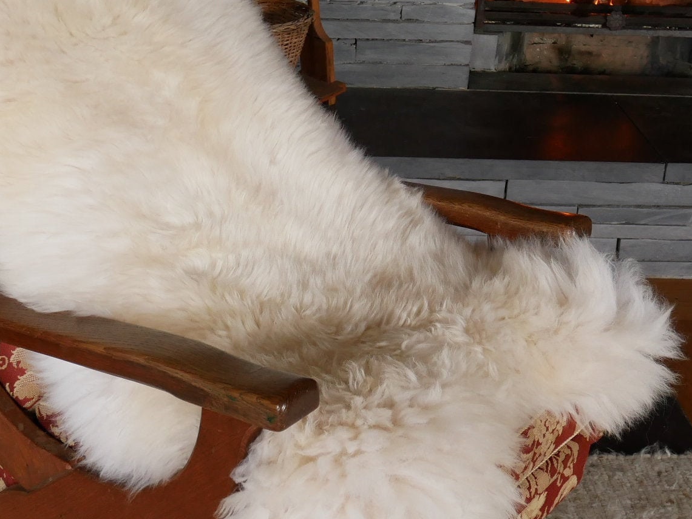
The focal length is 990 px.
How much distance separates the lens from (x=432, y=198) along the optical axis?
1.50 m

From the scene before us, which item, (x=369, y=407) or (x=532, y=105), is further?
(x=532, y=105)

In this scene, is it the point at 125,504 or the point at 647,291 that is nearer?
the point at 125,504

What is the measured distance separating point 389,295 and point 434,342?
170 mm

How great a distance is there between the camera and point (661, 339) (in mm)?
1236

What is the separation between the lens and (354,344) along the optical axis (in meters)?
1.20

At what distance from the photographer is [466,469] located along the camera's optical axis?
979 millimetres

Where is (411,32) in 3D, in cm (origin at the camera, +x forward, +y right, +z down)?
(271, 18, -62)

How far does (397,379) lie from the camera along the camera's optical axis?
41.1 inches

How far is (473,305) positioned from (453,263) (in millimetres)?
184

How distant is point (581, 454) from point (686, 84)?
197cm

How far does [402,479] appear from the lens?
0.95 meters

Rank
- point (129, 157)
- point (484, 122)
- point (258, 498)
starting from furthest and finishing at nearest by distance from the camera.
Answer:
point (484, 122), point (129, 157), point (258, 498)

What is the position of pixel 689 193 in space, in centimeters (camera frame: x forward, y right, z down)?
(240, 84, -16)

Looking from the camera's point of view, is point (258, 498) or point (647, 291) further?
point (647, 291)

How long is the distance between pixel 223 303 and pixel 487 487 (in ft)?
1.30

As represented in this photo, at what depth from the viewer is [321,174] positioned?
4.77ft

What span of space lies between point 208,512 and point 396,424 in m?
0.21

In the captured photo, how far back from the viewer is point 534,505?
1177 mm

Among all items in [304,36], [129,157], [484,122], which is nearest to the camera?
[129,157]

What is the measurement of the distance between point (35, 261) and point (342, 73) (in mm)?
1737

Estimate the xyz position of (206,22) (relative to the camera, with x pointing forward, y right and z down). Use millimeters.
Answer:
(1430, -201, -340)

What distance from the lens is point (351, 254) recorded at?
4.58 ft
